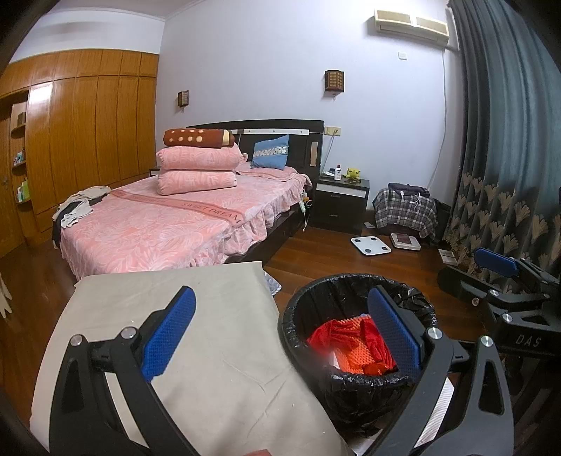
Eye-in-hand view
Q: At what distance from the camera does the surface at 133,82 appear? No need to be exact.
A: Approximately 2.1 meters.
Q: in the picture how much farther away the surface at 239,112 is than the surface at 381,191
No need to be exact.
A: Approximately 0.5 meters.
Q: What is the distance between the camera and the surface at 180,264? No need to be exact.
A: Approximately 0.7 meters.
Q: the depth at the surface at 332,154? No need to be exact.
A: Approximately 2.1 meters.
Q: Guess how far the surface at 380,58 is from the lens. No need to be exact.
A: Approximately 1.5 meters.
